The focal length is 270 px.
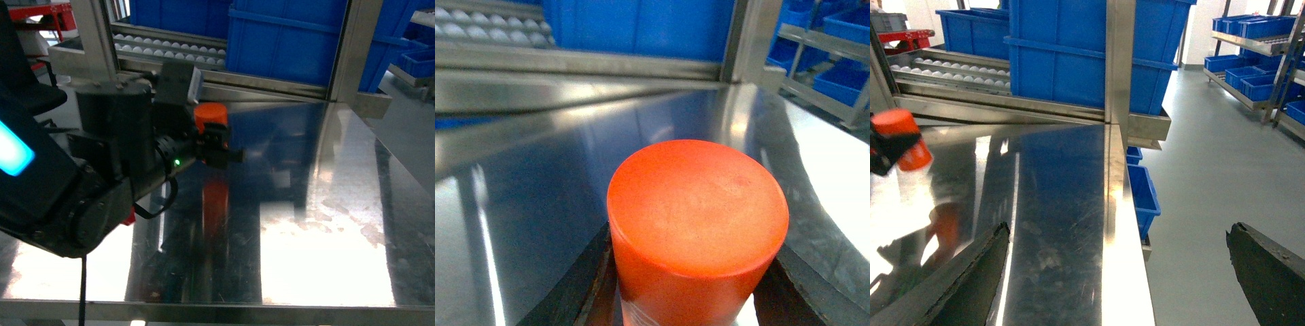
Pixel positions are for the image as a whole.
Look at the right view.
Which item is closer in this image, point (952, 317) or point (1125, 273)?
point (952, 317)

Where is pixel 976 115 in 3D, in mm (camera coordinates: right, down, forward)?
(-324, -147, 745)

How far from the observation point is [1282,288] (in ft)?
0.235

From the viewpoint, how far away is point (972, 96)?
75.9 centimetres

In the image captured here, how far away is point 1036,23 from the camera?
70.4 centimetres

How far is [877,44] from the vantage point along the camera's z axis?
661mm

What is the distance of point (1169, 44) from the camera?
2.327ft

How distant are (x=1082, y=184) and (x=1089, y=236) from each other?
0.436 ft

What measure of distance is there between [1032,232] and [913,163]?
0.208 m

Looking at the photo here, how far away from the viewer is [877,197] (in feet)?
1.480

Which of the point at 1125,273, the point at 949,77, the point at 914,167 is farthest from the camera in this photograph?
the point at 949,77

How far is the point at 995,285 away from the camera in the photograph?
3.64 inches

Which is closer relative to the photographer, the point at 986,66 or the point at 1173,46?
the point at 1173,46

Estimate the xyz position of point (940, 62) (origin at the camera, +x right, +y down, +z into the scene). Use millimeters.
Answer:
(-625, -435, 1100)

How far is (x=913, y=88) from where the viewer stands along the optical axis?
2.460 feet

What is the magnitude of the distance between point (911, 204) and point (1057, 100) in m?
0.491

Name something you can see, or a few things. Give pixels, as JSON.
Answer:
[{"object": "capacitor", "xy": [915, 158]}, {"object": "small blue bin", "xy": [1142, 194]}]

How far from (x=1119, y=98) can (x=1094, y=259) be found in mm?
470
